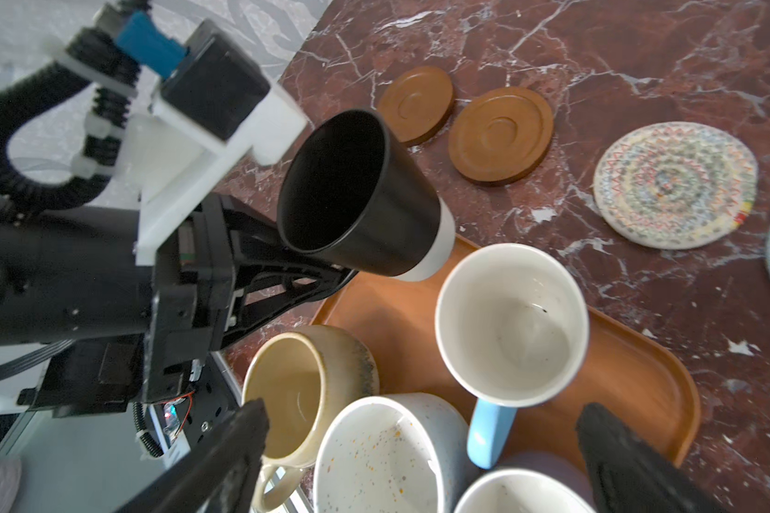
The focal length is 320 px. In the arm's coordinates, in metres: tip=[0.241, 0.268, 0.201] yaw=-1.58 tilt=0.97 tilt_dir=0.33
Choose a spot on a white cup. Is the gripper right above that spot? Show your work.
White cup: at (393, 463)
Going straight down, the gripper lands at: (485, 403)
Gap right in the picture ~ -0.107 m
Gap up in the picture ~ -0.047 m
Picture right, in the arm's axes = (cos(yaw), sin(yaw)) = (cos(-1.58), sin(-1.58)) = (-0.009, -1.000)
Picture up, in the arm's axes = (-sin(yaw), cos(yaw)) = (1.000, -0.009)
Move = gap right * picture right + gap up * picture up = -0.107 * (-0.009, -1.000) + (-0.047) * (1.000, -0.009) = (-0.046, 0.107) m
New position = tip + move = (0.241, 0.268) + (-0.046, 0.107) = (0.195, 0.375) m
Distance to move = sqrt((-0.046)**2 + 0.107**2) = 0.116 m
Lined up (within 0.02 m)? 0.116 >= 0.02, so no
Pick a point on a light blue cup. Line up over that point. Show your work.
Light blue cup: at (511, 308)
Going straight down, the gripper lands at: (485, 403)
Gap right in the picture ~ 0.004 m
Gap up in the picture ~ 0.063 m
Picture right, in the arm's axes = (cos(yaw), sin(yaw)) = (cos(-1.58), sin(-1.58)) = (-0.009, -1.000)
Picture up, in the arm's axes = (-sin(yaw), cos(yaw)) = (1.000, -0.009)
Move = gap right * picture right + gap up * picture up = 0.004 * (-0.009, -1.000) + 0.063 * (1.000, -0.009) = (0.063, -0.005) m
New position = tip + move = (0.241, 0.268) + (0.063, -0.005) = (0.304, 0.263) m
Distance to move = sqrt(0.063**2 + (-0.005)**2) = 0.063 m
Lined up to begin with (within 0.02 m)? 0.063 >= 0.02, so no
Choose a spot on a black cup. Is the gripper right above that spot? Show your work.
Black cup: at (362, 217)
Going straight down, the gripper lands at: (485, 403)
Gap right in the picture ~ -0.040 m
Gap up in the picture ~ 0.081 m
Picture right, in the arm's axes = (cos(yaw), sin(yaw)) = (cos(-1.58), sin(-1.58)) = (-0.009, -1.000)
Picture up, in the arm's axes = (-sin(yaw), cos(yaw)) = (1.000, -0.009)
Move = gap right * picture right + gap up * picture up = -0.040 * (-0.009, -1.000) + 0.081 * (1.000, -0.009) = (0.081, 0.039) m
New position = tip + move = (0.241, 0.268) + (0.081, 0.039) = (0.322, 0.307) m
Distance to move = sqrt(0.081**2 + 0.039**2) = 0.090 m
Lined up (within 0.02 m)? 0.090 >= 0.02, so no
